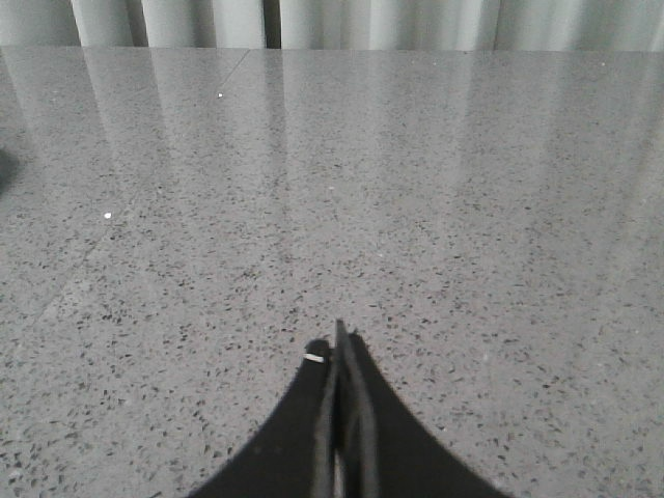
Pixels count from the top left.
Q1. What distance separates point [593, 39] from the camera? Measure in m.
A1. roughly 0.660 m

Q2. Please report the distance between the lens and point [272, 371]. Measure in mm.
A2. roughly 195 mm

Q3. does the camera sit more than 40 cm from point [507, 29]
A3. yep

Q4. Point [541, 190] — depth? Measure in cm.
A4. roughly 32.3 cm

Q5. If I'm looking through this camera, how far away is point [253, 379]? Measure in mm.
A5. roughly 191 mm

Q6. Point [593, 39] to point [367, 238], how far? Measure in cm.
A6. roughly 56.0 cm

